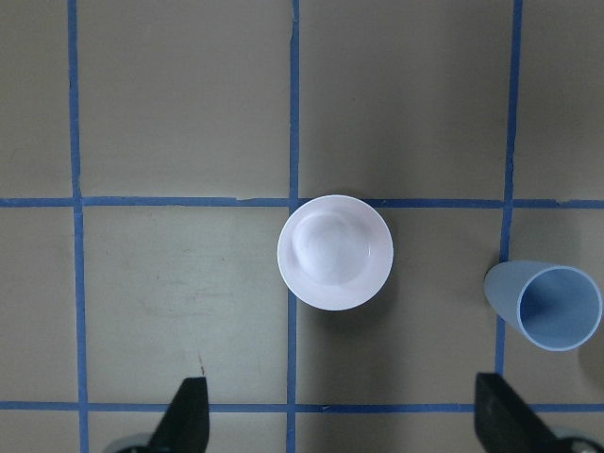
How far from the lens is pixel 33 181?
48.4cm

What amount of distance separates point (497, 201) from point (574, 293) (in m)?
0.12

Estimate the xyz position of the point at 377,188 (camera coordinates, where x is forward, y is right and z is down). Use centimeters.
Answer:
(48.8, 8.2, -4.5)

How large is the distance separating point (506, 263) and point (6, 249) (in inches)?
21.85

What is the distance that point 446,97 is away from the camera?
18.93 inches

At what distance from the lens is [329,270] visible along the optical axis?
1.619 ft

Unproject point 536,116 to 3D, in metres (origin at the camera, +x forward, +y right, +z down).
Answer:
(0.483, 0.257, -0.124)

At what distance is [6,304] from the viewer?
1.626ft

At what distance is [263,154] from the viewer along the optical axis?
1.588ft

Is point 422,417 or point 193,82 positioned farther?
point 422,417

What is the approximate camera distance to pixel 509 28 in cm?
47.5

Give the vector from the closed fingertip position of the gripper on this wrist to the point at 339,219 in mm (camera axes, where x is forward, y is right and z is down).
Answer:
(327, 26, -67)

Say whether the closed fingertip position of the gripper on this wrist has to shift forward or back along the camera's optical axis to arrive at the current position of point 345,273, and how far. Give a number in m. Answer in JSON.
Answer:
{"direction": "forward", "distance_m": 0.333}

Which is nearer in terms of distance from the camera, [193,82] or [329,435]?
[193,82]

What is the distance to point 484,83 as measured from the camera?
1.574 feet

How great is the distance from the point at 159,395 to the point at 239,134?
1.027ft

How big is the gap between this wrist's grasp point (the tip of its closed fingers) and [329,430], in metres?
0.39

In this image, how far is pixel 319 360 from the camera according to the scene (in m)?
0.50

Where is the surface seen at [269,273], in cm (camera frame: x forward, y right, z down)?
(49.5, -4.0, 5.1)

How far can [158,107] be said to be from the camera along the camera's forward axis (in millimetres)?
479

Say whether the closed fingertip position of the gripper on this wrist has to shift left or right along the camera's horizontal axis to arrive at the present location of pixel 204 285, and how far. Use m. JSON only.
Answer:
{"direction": "left", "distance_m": 0.126}

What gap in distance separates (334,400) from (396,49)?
0.40 metres

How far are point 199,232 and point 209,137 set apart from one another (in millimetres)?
106

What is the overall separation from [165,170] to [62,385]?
0.907 ft
